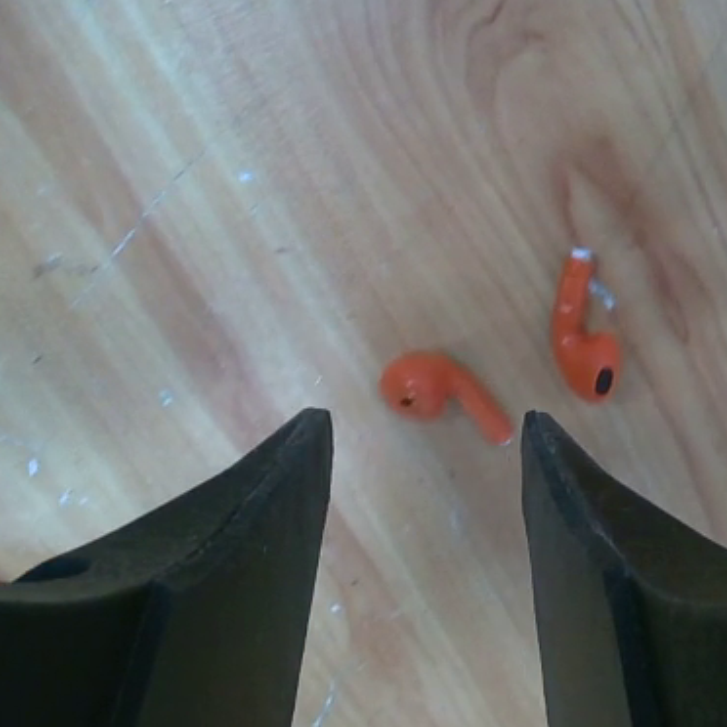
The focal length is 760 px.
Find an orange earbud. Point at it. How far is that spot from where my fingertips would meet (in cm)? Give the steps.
Where the fingertips would meet: pixel (424, 431), depth ≈ 14.9 cm
Orange earbud: pixel (421, 380), depth ≈ 16.6 cm
Ahead = object depth − fingertip depth = 16.6 − 14.9 = 1.7 cm
Right of the fingertips ≈ -0.1 cm
Down from the fingertips ≈ -0.9 cm
Straight-line distance = √(ahead² + right² + down²) = √(1.7² + (-0.1)² + (-0.9)²) = 1.9 cm
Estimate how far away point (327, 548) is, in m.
0.190
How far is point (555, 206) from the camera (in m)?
0.162
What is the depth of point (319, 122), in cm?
15.8
